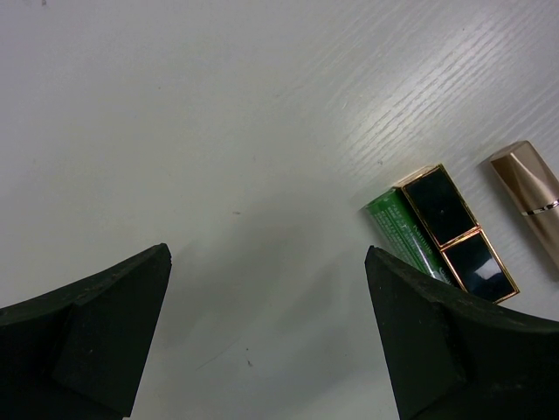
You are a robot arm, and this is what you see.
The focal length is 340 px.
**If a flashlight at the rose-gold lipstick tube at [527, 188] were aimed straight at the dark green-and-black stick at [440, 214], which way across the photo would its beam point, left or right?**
Left.

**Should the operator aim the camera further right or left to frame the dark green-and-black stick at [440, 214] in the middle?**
Right.

